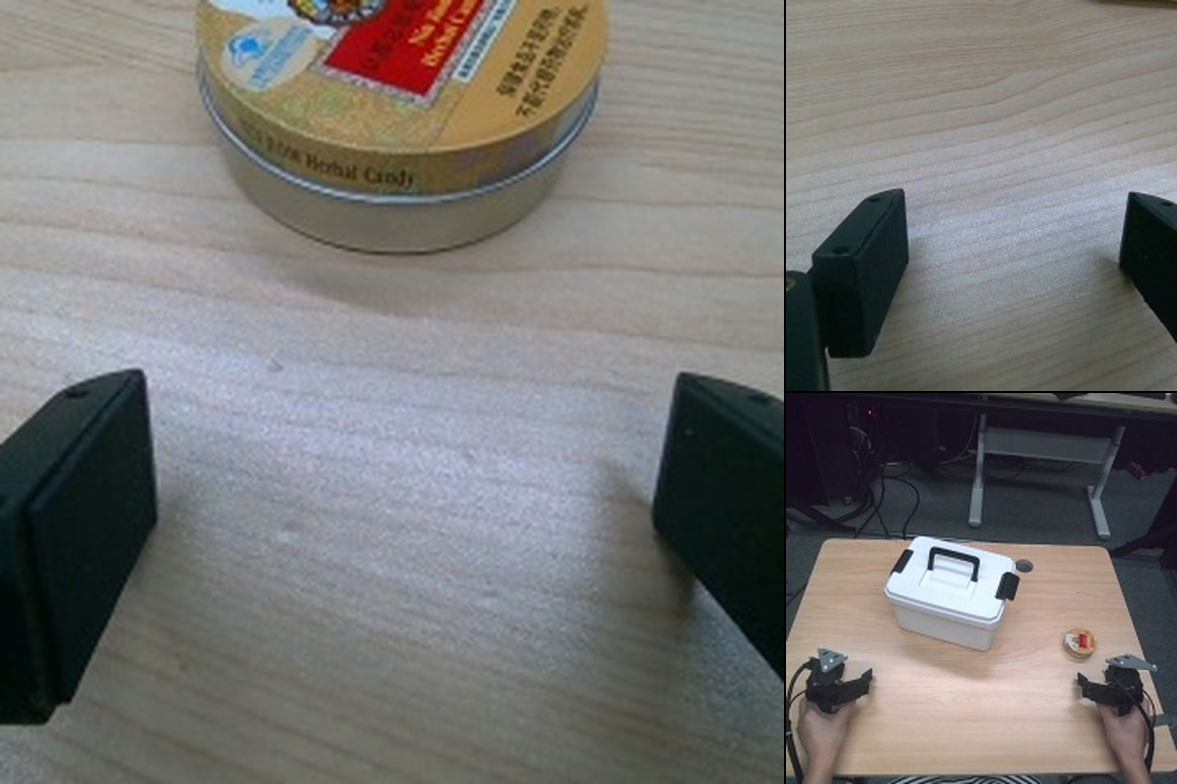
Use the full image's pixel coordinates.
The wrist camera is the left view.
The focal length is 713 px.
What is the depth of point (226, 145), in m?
0.12
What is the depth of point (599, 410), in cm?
11.1
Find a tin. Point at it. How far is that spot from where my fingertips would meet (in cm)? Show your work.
Where the fingertips would meet: pixel (404, 433), depth ~ 11.2 cm
Tin: pixel (400, 112), depth ~ 10.8 cm
Ahead = object depth - fingertip depth = 10.8 - 11.2 = -0.4 cm
Right of the fingertips ~ -0.1 cm
Down from the fingertips ~ -4.9 cm
Total distance = sqrt(ahead**2 + right**2 + down**2) = sqrt((-0.4)**2 + (-0.1)**2 + (-4.9)**2) = 4.9 cm
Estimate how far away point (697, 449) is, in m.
0.08
